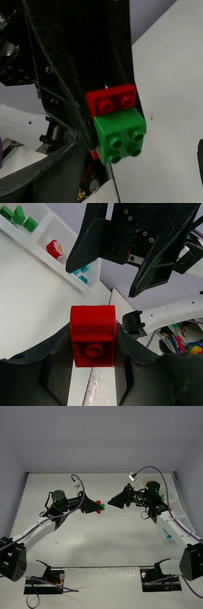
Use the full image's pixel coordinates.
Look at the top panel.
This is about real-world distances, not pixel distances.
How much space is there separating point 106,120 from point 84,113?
0.019 m

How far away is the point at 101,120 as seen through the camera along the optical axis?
0.176 meters

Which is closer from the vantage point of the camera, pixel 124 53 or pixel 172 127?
pixel 124 53

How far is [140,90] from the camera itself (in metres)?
0.629

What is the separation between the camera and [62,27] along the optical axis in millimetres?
201

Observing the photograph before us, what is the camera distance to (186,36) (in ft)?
1.951

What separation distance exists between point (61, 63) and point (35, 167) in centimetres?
10.6

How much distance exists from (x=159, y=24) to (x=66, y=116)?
0.566 m

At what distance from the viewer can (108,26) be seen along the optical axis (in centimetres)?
21.5

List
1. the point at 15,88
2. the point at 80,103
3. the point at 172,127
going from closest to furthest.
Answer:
the point at 80,103, the point at 172,127, the point at 15,88

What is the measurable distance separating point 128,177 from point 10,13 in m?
0.378

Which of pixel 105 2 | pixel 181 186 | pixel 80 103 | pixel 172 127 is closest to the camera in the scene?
pixel 80 103

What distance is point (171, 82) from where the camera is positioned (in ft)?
1.830

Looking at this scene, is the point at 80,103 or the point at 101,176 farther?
the point at 101,176

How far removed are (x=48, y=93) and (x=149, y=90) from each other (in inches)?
15.84

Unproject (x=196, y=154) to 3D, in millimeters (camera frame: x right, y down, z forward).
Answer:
(163, 91, 429)

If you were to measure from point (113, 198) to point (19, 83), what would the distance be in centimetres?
31.0

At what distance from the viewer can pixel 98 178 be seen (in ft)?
1.924

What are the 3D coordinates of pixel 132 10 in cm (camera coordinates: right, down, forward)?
(9.0, -26.0, 73.9)

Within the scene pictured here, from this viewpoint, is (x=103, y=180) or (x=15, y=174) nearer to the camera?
(x=15, y=174)

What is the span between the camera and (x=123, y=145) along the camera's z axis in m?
0.177

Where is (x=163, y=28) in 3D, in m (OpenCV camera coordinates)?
(0.165, -0.195, 0.682)

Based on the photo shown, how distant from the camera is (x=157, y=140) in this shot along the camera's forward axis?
20.06 inches
